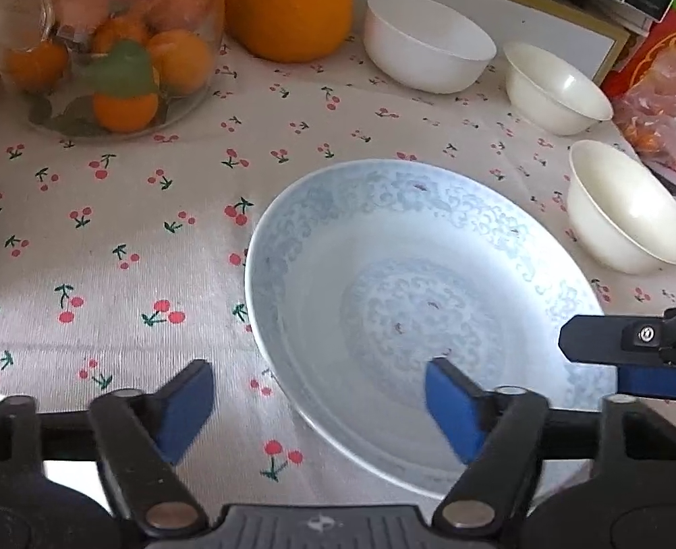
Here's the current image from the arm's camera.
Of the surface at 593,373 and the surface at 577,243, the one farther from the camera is the surface at 577,243.
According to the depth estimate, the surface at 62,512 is 5.5 cm from the camera.
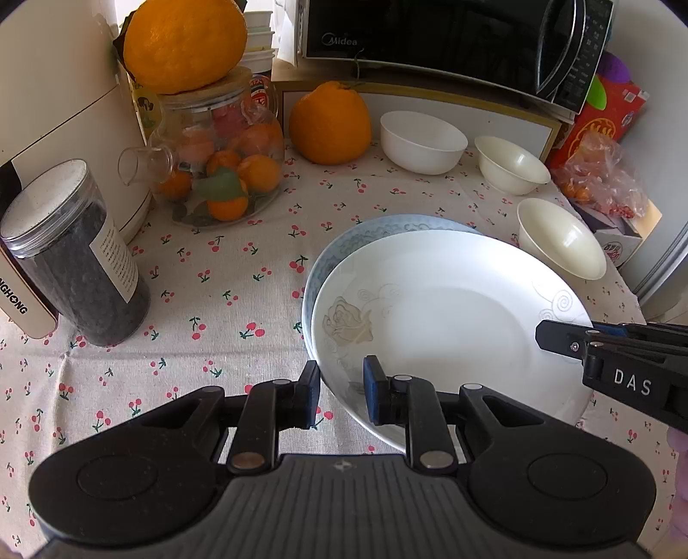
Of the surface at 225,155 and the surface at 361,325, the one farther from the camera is the surface at 225,155.
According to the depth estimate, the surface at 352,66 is 37.7 cm from the camera.
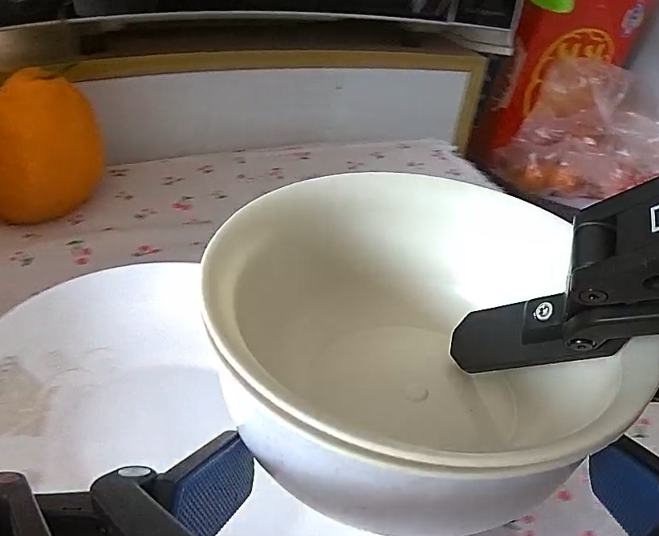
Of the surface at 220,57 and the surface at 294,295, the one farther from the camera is the surface at 220,57.
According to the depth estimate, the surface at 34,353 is 21.6 cm from the camera.
